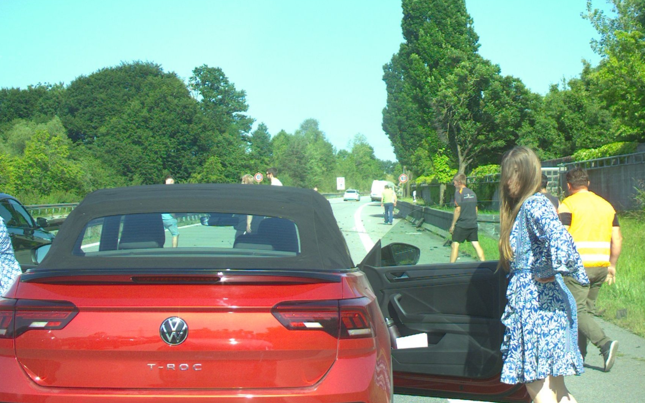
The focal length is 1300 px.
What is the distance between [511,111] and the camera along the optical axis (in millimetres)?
51085

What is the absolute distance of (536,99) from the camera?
51.1 m

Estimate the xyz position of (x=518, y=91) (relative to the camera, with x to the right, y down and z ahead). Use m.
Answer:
(7.82, -4.38, 51.98)

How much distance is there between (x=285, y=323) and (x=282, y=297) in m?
0.11

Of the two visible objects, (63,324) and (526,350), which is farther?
(526,350)

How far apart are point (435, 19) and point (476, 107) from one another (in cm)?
1170

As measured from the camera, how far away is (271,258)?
5231mm

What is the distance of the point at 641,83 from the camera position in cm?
3906

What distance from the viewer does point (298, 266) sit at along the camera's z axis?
530cm

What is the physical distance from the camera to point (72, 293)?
17.1ft

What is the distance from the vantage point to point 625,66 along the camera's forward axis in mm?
38297

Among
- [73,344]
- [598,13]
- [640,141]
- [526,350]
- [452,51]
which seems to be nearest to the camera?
[73,344]

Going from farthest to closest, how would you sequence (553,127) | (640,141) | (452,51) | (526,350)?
(452,51), (553,127), (640,141), (526,350)

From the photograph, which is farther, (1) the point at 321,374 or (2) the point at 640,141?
(2) the point at 640,141

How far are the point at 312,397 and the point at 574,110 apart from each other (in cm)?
4593

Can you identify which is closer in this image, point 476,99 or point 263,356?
point 263,356

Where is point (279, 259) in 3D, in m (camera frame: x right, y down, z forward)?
(-0.18, 0.24, 5.40)

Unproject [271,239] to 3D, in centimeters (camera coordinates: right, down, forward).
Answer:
(-20, 15, 520)

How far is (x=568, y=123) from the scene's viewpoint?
49.9m

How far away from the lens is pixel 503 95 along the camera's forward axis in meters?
51.1

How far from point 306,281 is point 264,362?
1.28 feet

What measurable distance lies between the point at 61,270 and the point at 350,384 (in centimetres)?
136

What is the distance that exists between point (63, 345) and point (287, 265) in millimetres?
929
